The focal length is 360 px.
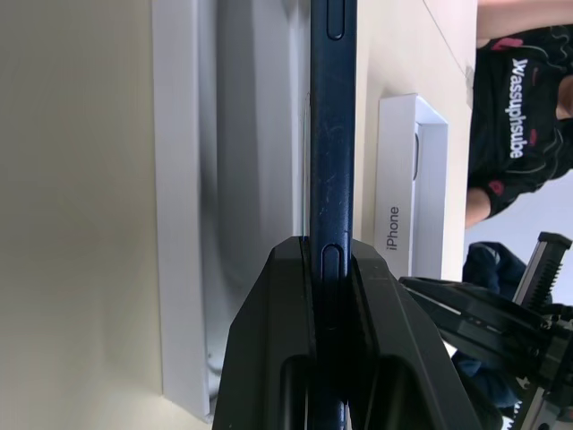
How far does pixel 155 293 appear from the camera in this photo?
103 mm

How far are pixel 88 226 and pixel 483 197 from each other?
102.3 centimetres

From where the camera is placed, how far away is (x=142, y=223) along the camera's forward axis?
9.8 cm

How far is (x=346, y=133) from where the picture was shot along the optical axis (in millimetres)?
75

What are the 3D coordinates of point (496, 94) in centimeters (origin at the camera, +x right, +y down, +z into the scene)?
(50.6, -29.4, 83.4)

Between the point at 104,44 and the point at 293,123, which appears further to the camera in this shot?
the point at 293,123

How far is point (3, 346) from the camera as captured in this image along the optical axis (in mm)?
74

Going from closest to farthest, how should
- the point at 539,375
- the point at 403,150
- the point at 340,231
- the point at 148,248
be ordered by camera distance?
the point at 340,231 → the point at 148,248 → the point at 539,375 → the point at 403,150

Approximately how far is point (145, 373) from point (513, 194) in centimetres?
105.1

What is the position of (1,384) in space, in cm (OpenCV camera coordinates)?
(-6.1, 3.6, 7.4)

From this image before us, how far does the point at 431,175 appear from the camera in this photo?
307 millimetres

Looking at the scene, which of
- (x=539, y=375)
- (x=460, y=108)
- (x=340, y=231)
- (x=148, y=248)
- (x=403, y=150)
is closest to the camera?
(x=340, y=231)

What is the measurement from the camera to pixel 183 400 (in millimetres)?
106

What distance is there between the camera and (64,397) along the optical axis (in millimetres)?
85

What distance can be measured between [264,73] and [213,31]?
0.067 feet

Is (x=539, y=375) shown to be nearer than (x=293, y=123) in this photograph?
No

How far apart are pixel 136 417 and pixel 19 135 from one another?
0.082 m

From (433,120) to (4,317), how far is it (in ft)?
1.004

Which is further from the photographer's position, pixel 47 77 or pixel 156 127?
pixel 156 127

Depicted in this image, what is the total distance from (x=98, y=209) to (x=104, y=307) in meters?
0.026

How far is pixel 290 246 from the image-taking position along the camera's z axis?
0.301 ft

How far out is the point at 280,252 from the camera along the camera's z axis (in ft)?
0.290

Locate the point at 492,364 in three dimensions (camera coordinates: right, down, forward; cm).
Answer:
(9.9, 7.1, 16.7)
